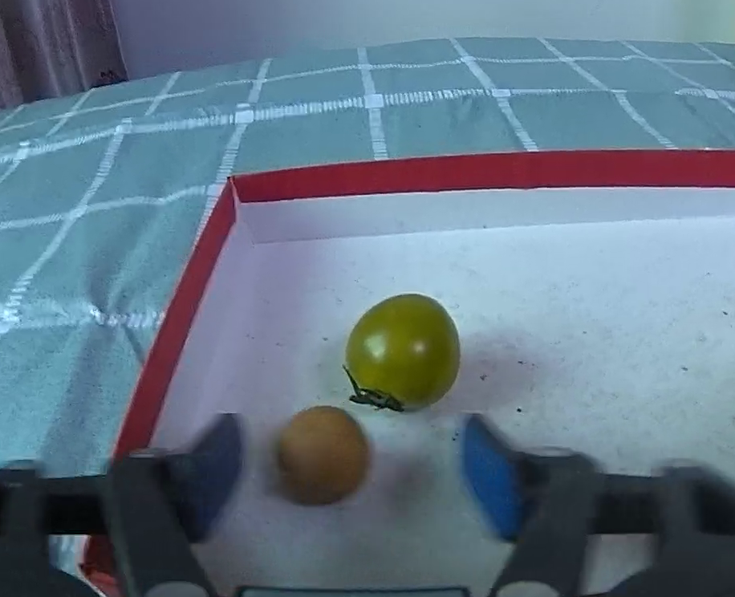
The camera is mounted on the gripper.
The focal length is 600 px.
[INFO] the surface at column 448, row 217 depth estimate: 26 cm
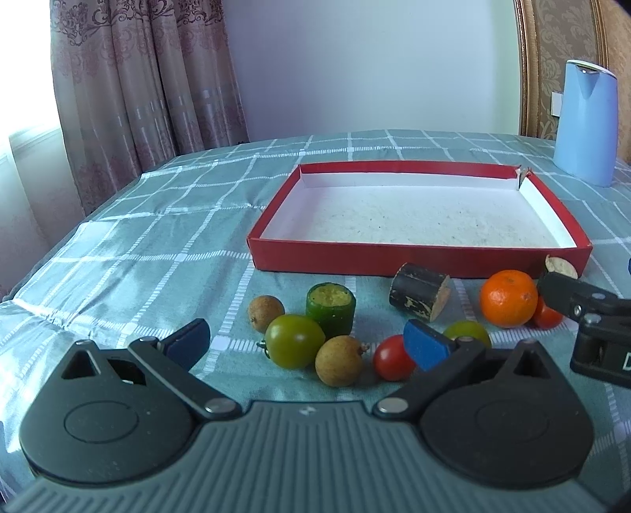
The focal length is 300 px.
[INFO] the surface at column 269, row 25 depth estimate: 101 cm
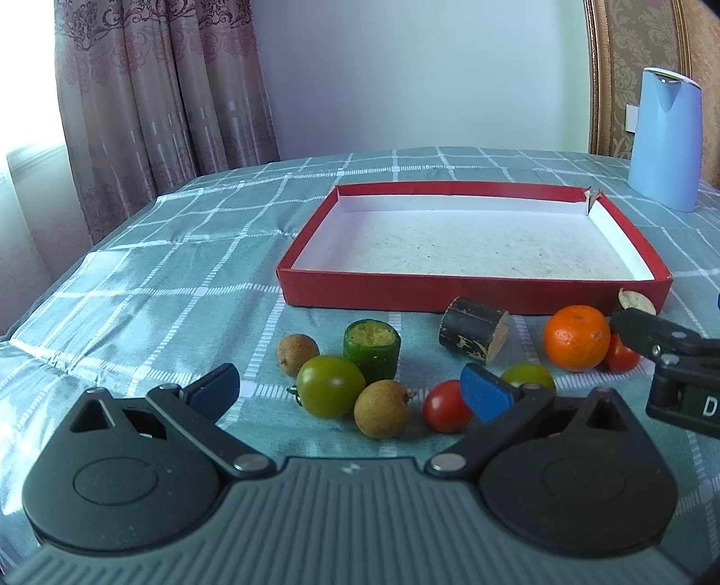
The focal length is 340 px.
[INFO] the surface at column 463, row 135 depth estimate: 107 cm
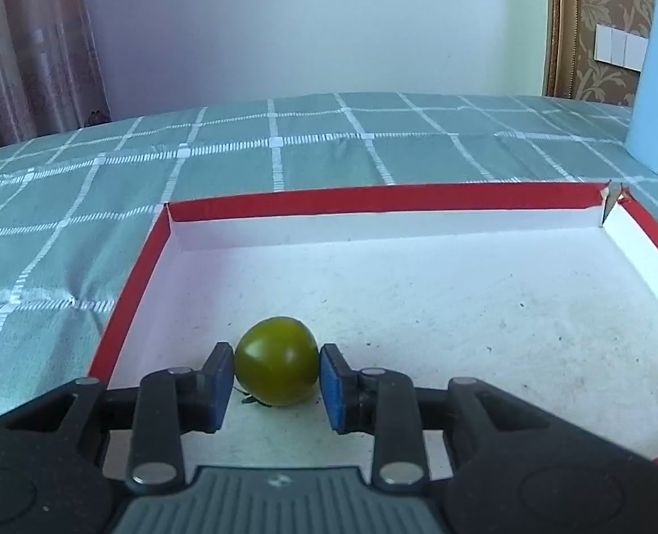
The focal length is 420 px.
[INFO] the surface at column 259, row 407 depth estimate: 17 cm
